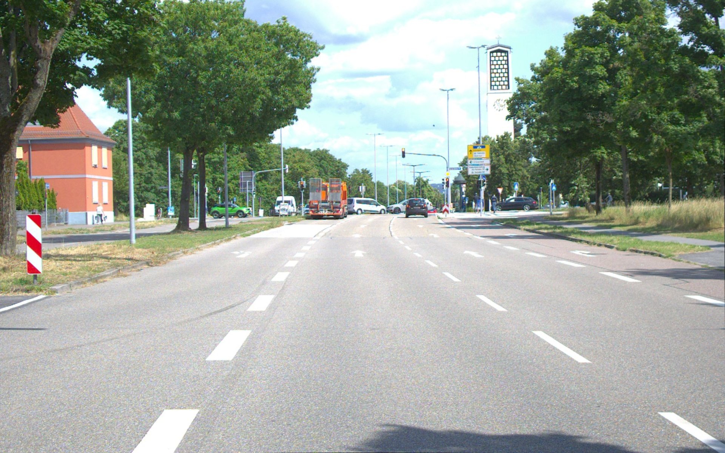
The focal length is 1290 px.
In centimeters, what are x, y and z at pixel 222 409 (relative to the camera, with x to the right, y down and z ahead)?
(-100, 135, 939)

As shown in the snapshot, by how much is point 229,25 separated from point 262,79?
3.71 metres

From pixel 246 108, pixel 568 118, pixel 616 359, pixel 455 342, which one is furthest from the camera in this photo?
pixel 568 118

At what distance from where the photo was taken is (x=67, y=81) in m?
31.7

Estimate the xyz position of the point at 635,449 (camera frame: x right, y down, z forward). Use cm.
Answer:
(171, 140, 805)

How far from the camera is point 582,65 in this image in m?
69.3

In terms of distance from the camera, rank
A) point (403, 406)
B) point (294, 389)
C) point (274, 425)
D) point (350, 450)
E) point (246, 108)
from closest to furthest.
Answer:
1. point (350, 450)
2. point (274, 425)
3. point (403, 406)
4. point (294, 389)
5. point (246, 108)

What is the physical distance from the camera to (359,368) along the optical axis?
11766 mm

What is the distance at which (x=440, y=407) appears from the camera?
31.4 ft

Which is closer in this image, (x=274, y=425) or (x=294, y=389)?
(x=274, y=425)

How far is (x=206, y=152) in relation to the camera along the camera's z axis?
2440 inches

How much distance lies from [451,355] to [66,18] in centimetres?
1644

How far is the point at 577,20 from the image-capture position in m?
72.2

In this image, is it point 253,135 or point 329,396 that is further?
point 253,135

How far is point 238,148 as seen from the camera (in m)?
71.2

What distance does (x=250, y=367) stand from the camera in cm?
1176

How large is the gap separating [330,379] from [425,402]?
4.87ft

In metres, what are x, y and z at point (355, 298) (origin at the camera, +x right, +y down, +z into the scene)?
(-0.07, 1.19, 20.24)

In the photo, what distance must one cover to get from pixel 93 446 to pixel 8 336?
677cm

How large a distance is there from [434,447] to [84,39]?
25106mm

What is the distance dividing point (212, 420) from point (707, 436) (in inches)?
131

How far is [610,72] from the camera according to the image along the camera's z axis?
6838cm

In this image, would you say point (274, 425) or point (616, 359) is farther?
point (616, 359)
